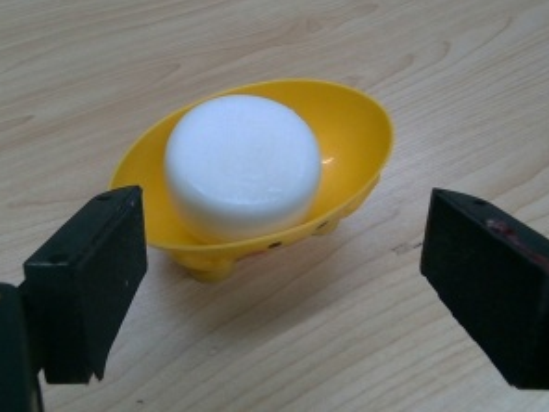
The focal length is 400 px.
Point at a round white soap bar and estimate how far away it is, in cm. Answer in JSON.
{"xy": [243, 158], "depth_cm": 15.7}
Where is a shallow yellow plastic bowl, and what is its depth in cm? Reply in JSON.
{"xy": [344, 115], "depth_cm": 19.4}
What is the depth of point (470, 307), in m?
0.083
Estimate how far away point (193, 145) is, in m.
0.160
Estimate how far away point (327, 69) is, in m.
0.275
